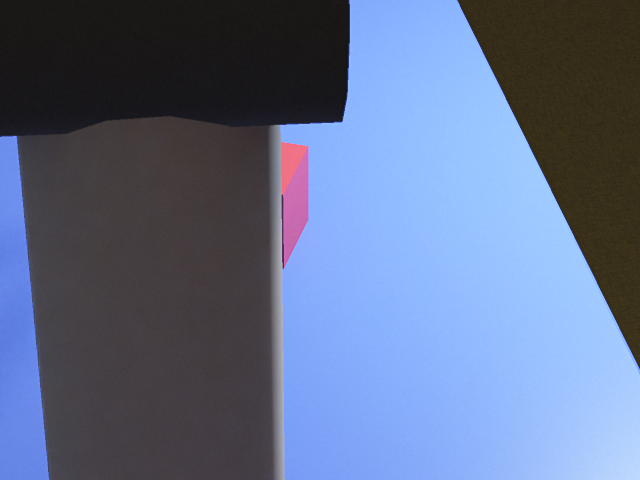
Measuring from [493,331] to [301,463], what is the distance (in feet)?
0.396

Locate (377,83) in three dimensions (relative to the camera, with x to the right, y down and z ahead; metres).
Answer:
(0.030, -0.081, 1.125)

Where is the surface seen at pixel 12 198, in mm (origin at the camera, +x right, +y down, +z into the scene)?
(-146, -20, 1040)

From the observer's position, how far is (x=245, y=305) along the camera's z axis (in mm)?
498

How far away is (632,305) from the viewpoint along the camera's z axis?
7.013 ft

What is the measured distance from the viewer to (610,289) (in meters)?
2.159

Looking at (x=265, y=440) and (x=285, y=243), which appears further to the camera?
(x=285, y=243)

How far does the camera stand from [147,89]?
446 mm

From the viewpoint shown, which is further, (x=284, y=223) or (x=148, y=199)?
(x=284, y=223)

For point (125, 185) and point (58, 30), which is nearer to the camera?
point (58, 30)

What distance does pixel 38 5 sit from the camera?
0.431 m

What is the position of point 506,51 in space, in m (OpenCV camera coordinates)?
(0.217, -0.219, 2.534)

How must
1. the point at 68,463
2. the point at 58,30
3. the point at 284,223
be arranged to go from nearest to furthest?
1. the point at 58,30
2. the point at 68,463
3. the point at 284,223

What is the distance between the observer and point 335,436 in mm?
899

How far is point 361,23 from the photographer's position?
3.857ft

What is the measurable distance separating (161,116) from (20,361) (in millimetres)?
497

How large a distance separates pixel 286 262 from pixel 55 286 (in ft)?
1.657

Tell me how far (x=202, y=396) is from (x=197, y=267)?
37 mm

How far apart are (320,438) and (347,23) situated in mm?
477

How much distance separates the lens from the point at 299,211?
100.5 centimetres

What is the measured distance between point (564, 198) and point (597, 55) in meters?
0.300

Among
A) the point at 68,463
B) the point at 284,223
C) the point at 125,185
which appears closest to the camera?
the point at 125,185

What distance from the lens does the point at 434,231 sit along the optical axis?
101.8 cm
